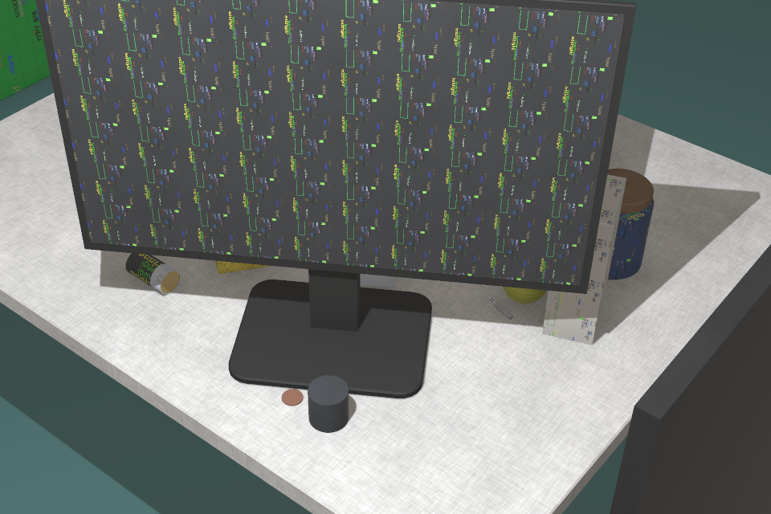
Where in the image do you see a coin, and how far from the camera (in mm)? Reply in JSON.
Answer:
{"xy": [292, 397], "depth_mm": 1280}

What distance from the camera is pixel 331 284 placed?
4.285ft

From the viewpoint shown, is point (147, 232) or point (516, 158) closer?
point (516, 158)

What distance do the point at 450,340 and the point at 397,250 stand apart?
161 millimetres

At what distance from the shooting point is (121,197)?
4.089 feet

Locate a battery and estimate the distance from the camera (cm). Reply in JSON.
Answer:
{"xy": [153, 272], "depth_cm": 139.2}

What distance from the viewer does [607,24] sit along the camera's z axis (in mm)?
1049

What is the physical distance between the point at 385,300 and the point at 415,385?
0.143 m

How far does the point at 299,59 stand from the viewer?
1110mm

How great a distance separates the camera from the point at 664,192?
5.186 feet

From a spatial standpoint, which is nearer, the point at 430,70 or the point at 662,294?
the point at 430,70

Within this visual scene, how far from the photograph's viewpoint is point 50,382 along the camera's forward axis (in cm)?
214.7

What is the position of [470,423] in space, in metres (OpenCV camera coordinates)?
(0.092, 0.180, 1.257)

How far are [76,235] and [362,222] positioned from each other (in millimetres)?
454

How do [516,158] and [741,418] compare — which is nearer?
[741,418]

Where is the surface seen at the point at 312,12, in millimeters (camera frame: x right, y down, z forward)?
(-67, -227, 1076)

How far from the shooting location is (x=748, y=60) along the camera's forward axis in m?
3.072

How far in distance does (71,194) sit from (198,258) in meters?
0.350

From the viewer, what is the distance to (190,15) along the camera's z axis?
1.093 meters
